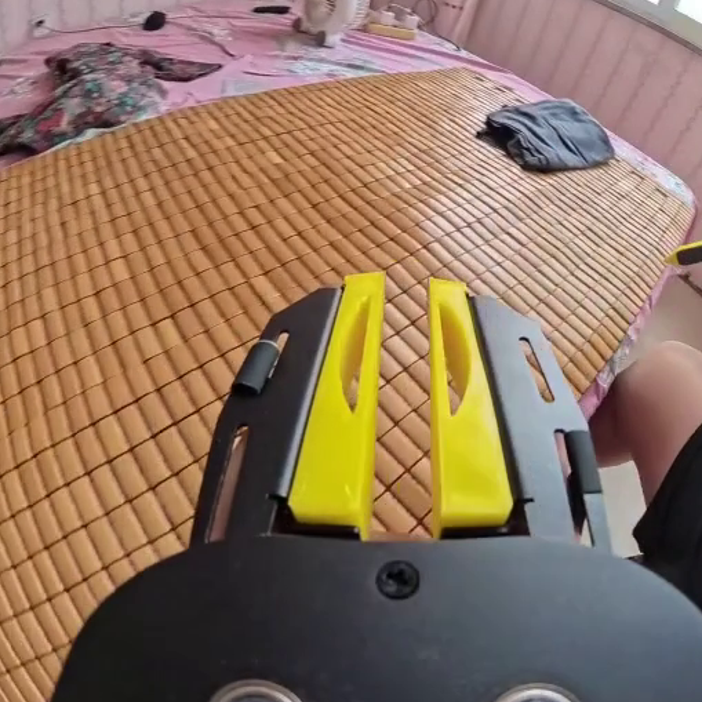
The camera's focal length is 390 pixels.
[INFO] viewer distance to the bamboo mat located at (160, 262): 0.492 meters
[INFO] farther object (the gray shirt located at (549, 134) | the spot at pixel (109, 339)): the gray shirt located at (549, 134)
[INFO] the bamboo mat located at (160, 262) / the gray shirt located at (549, 134) distance: 0.888 meters
[INFO] camera depth of the spot at pixel (392, 87): 0.875 meters
[INFO] nearer of the spot at pixel (470, 533) and the spot at pixel (98, 65): the spot at pixel (470, 533)
[INFO] the spot at pixel (244, 71) depth estimate: 0.849 meters
[INFO] lens-to-spot at pixel (424, 128) distance: 0.764 meters
[INFO] distance from camera to the spot at pixel (523, 606): 0.047 meters
